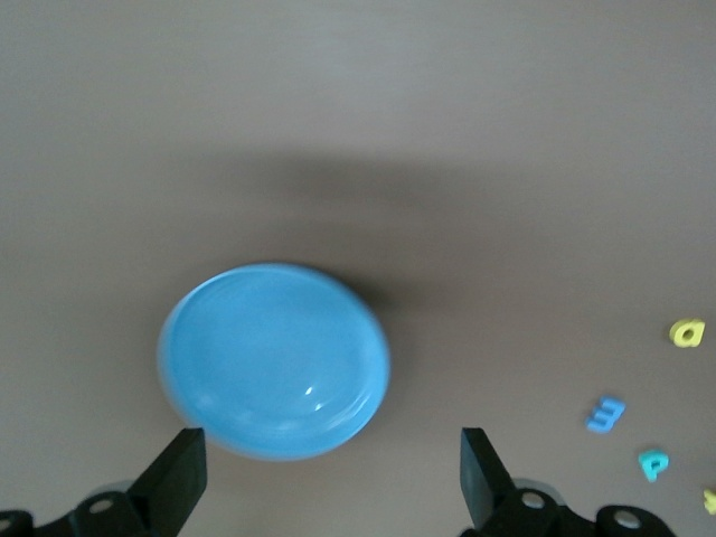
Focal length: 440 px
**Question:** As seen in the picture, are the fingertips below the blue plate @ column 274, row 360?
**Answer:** yes

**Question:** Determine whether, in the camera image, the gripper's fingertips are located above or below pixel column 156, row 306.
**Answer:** below

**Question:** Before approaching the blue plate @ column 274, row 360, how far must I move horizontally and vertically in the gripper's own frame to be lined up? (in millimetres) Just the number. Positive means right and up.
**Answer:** [-70, -39]

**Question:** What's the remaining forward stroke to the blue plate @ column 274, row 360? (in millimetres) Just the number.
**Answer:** 233

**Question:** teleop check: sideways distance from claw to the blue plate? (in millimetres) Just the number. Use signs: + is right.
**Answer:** -70

